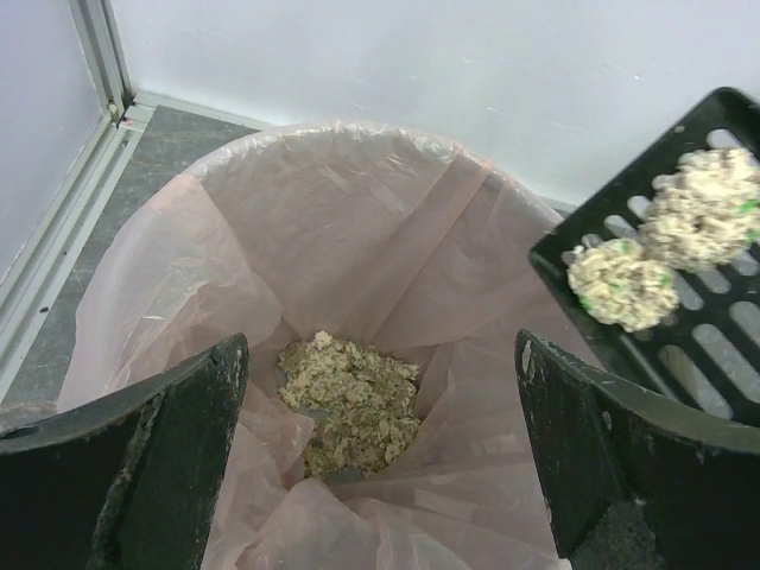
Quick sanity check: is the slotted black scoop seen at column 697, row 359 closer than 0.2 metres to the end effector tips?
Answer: Yes.
